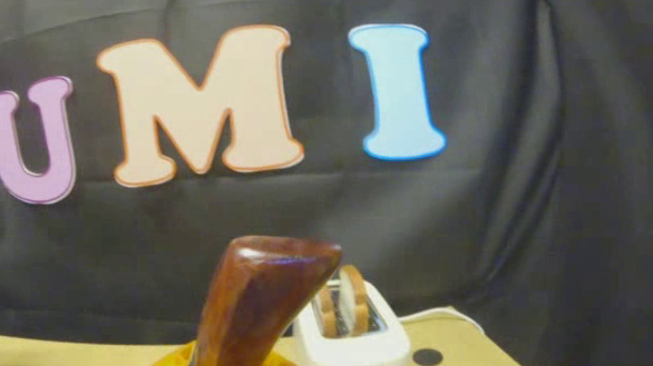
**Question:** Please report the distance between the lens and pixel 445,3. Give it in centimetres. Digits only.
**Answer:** 71.6

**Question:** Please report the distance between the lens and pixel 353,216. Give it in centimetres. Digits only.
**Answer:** 71.3

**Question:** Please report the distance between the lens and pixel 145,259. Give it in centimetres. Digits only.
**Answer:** 65.5

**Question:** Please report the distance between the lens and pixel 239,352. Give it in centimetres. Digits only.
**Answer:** 8.1

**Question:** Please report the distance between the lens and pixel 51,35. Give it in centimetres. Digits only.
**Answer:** 53.8

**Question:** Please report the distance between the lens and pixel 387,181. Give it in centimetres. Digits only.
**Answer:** 71.3

